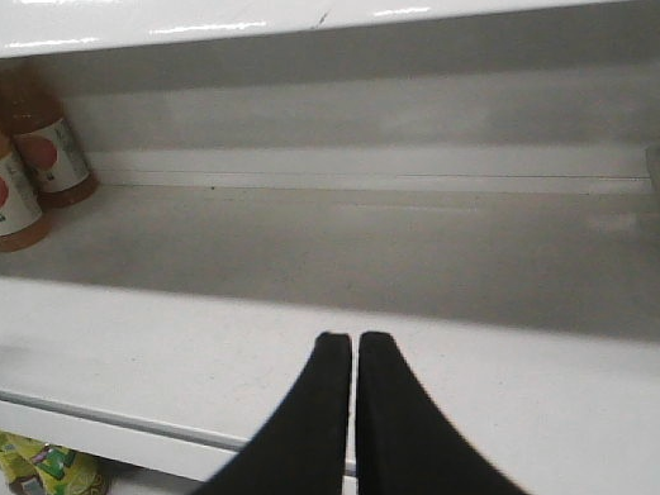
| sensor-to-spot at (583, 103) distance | 547 mm |
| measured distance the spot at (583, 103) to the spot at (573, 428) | 303 mm |
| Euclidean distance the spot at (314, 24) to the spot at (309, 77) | 439 mm |
